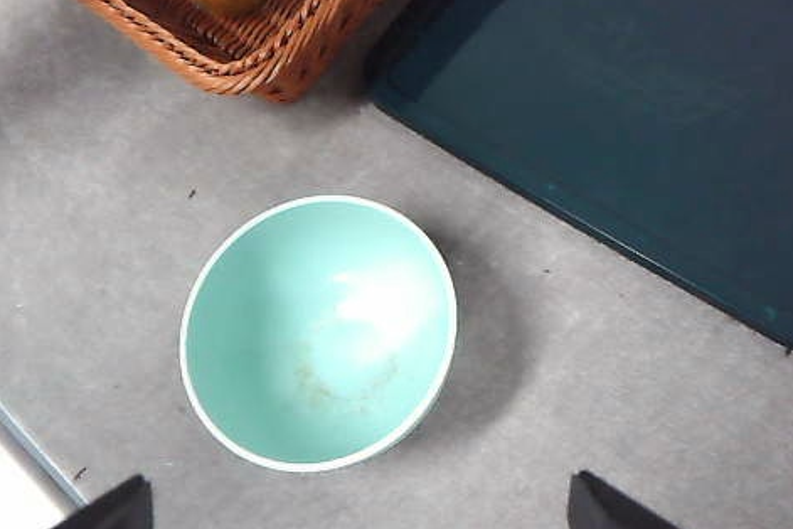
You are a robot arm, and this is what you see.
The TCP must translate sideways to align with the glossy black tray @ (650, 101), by 0.14 metres to the right.
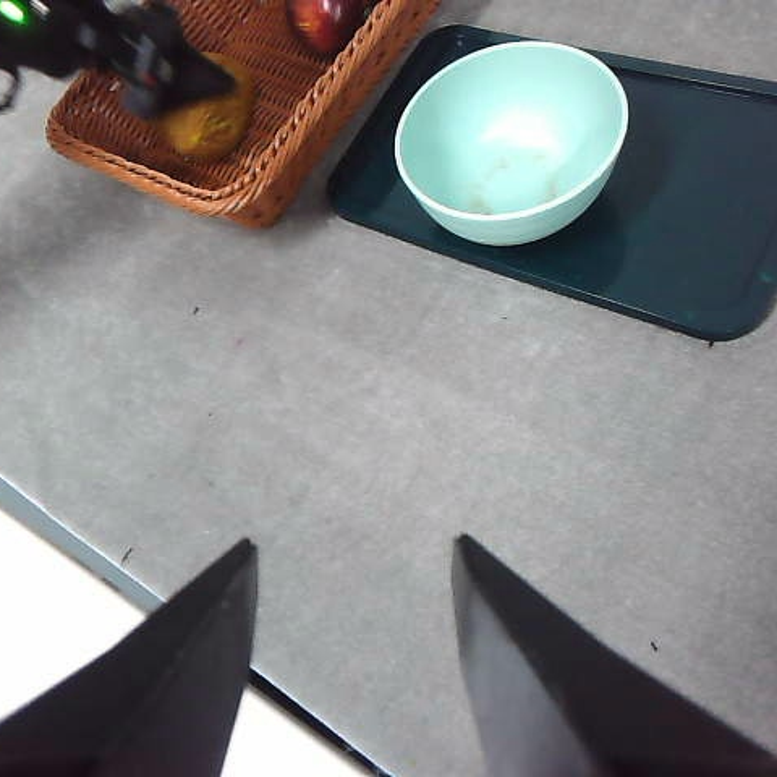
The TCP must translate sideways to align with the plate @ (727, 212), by 0.20 metres to the right.
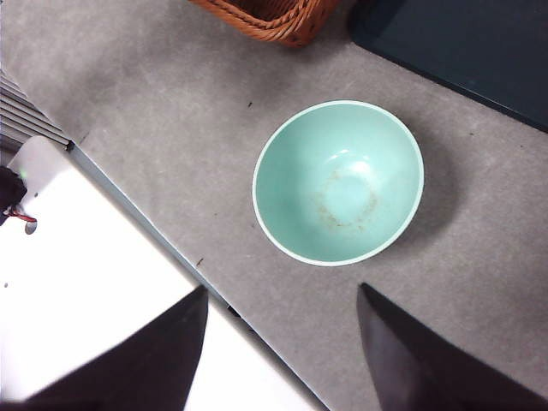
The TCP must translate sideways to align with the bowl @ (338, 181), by 0.05 metres to the right.
